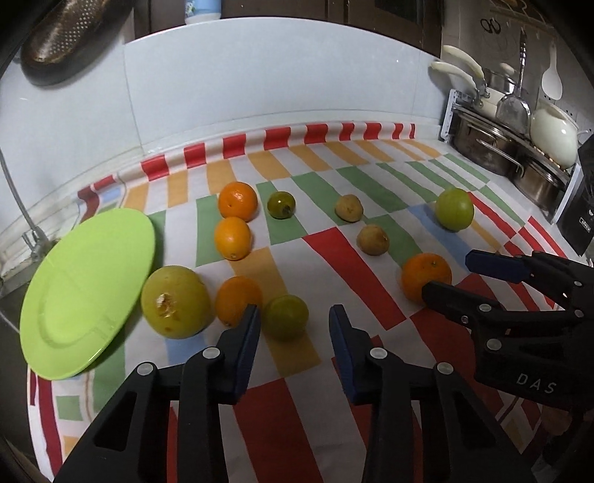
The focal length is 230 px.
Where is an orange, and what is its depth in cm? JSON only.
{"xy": [237, 299], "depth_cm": 13.5}
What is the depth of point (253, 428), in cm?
10.2
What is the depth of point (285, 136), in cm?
35.6
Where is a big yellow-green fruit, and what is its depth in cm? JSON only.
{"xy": [176, 301], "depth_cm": 11.6}
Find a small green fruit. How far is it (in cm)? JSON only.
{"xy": [286, 316], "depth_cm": 13.2}
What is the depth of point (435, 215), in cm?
24.1
